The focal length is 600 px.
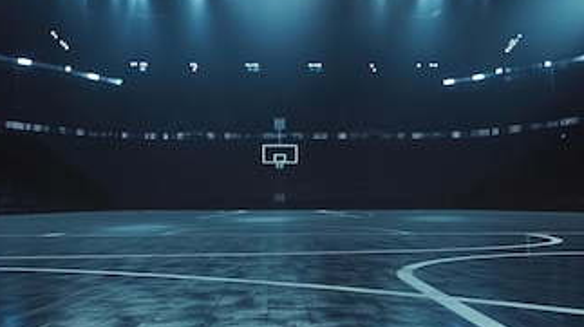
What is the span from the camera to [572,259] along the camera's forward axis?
7.16 m

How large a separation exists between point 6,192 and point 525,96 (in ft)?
87.5

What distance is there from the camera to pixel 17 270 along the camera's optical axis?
6296 mm

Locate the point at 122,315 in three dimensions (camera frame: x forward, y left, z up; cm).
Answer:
(391, 109, -96)

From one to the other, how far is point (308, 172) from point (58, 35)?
1559cm

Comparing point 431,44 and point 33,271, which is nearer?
point 33,271

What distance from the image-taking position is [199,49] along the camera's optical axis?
1202 inches

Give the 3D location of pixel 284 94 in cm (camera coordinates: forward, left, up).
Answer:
(3504, 44, 406)

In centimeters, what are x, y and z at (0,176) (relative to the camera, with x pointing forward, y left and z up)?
(2807, 1361, -56)

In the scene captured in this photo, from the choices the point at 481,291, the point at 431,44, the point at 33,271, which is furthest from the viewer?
the point at 431,44

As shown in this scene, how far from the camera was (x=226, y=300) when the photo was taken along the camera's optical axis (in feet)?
14.6

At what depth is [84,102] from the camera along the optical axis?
32745mm

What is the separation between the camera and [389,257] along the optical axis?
294 inches

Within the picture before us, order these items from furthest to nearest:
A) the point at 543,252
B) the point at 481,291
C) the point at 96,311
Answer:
the point at 543,252 > the point at 481,291 > the point at 96,311

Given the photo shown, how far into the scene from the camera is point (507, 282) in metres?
5.28

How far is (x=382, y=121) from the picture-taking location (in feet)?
118

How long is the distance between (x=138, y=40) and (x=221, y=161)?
362 inches

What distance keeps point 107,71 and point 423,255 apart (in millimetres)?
27780

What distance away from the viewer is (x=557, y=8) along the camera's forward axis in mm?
25274

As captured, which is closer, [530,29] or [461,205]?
[530,29]

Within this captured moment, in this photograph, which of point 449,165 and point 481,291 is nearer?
point 481,291

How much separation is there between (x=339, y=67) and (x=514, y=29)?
9.31m

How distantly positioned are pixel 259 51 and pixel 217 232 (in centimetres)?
1921
